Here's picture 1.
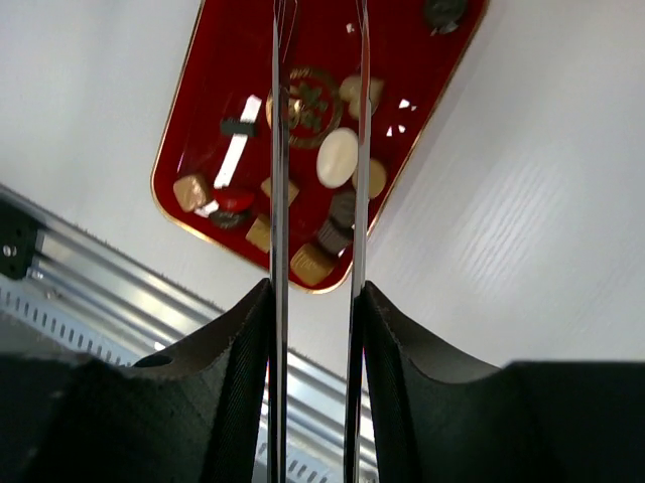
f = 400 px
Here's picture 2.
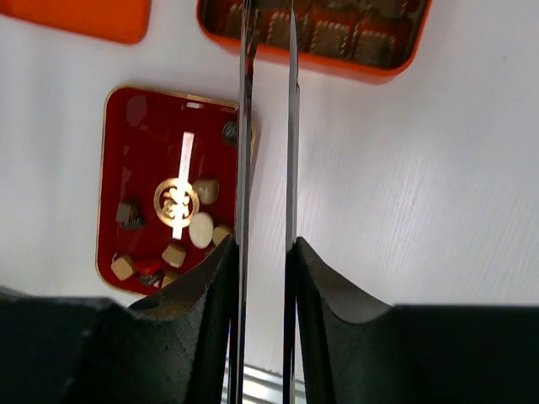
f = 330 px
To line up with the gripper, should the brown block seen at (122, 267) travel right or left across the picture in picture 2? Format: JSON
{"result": "right"}
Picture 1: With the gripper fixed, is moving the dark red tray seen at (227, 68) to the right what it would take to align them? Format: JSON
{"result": true}
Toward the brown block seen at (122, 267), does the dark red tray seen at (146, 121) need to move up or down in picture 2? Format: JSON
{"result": "down"}
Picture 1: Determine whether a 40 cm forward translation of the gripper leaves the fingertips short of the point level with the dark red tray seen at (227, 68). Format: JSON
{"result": false}
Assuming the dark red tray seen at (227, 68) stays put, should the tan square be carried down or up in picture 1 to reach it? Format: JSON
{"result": "up"}
